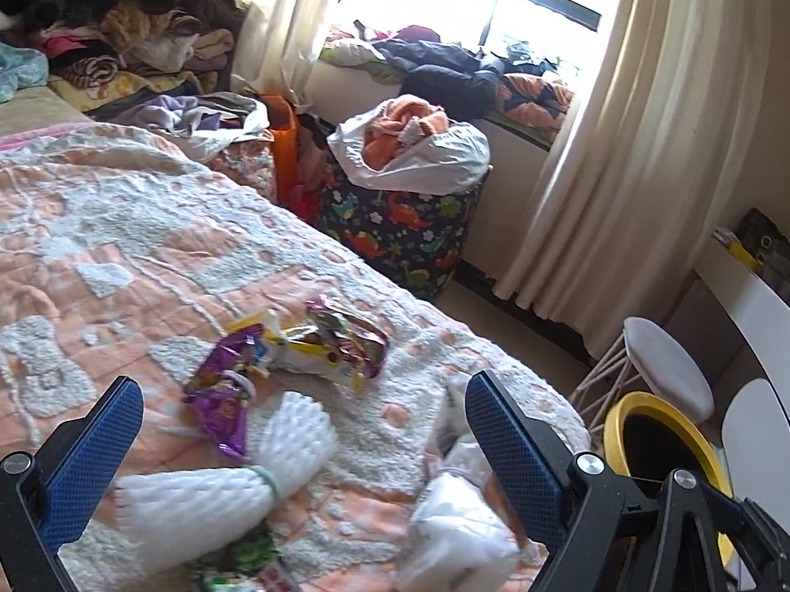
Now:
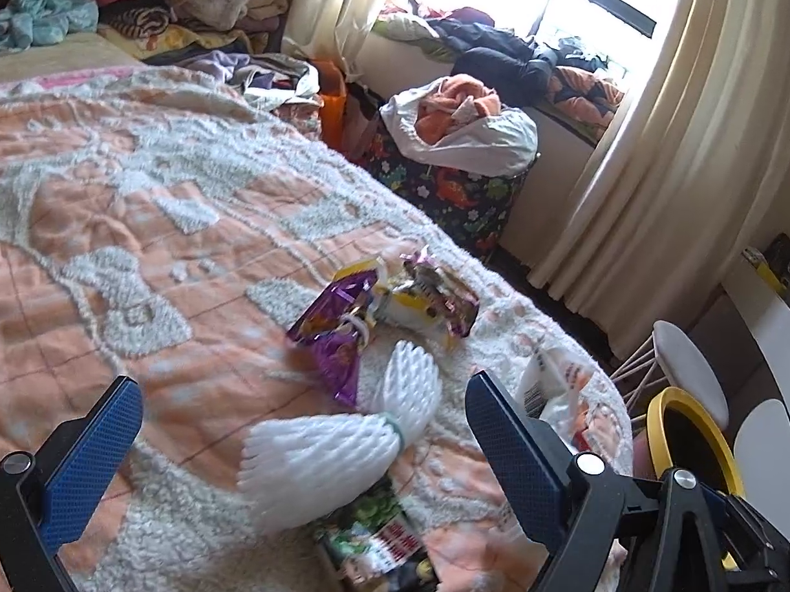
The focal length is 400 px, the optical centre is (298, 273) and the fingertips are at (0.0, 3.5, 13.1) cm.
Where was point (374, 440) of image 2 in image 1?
[237, 493]
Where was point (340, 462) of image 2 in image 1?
[197, 513]
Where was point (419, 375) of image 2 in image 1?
[301, 426]
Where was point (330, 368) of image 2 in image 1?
[213, 422]
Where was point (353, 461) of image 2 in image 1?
[212, 512]
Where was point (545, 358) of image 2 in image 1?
[457, 393]
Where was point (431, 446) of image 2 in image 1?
[332, 491]
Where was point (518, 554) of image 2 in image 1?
out of view
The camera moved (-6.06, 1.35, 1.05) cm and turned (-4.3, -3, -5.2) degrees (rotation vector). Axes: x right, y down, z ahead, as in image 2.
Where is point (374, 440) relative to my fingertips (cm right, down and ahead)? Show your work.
Same point in image 1: (237, 493)
Lens distortion: too large to triangulate
Depth by eye ≈ 16.0 cm
Right of the camera ≈ 3.3 cm
Down from the camera ≈ 7.2 cm
From the fingertips = (right, down, depth) − fingertips = (3.3, 7.2, 16.0) − (0.0, 3.5, 13.1) = (3.3, 3.7, 2.9) cm
If I closed now, would that point be between the fingertips? no
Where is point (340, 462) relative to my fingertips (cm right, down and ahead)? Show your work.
Same point in image 1: (197, 513)
Lens distortion: too large to triangulate
Depth by eye ≈ 14.4 cm
Right of the camera ≈ 1.6 cm
Down from the camera ≈ 7.4 cm
From the fingertips = (right, down, depth) − fingertips = (1.6, 7.4, 14.4) − (0.0, 3.5, 13.1) = (1.6, 3.9, 1.3) cm
If I closed now, would that point be between the fingertips? no
